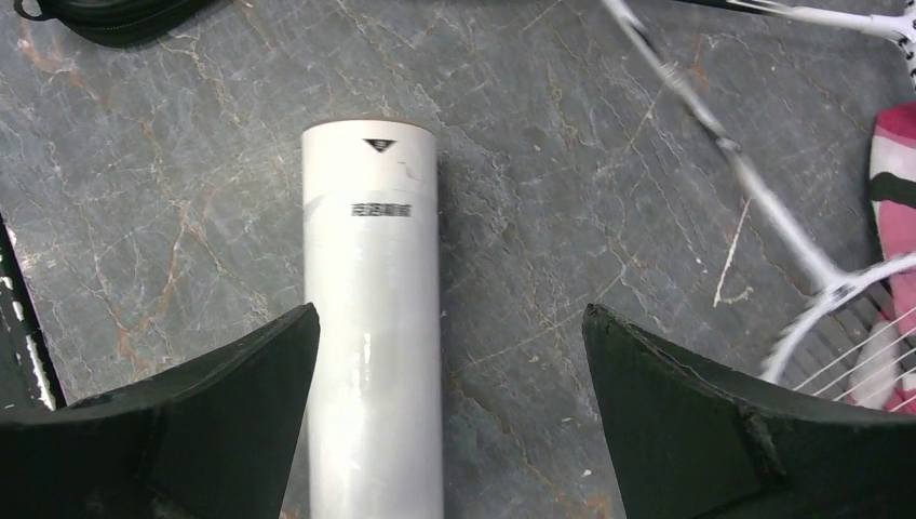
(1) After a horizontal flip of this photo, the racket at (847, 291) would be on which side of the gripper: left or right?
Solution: Left.
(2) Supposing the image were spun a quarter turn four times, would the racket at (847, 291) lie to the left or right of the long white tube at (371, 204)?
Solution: Right.
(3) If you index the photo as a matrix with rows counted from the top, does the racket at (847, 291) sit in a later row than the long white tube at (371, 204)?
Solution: Yes.
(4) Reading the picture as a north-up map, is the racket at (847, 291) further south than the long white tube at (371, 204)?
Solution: Yes.
